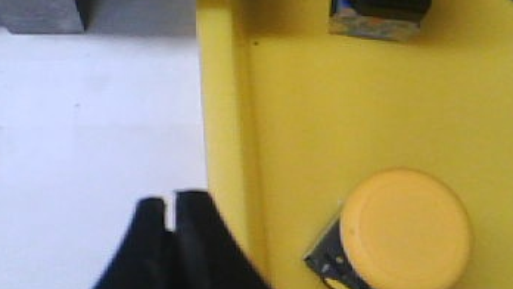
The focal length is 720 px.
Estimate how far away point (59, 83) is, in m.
0.31
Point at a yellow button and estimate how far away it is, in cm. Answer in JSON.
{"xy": [403, 221], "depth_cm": 21.5}
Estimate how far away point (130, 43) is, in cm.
32.0
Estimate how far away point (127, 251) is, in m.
0.09
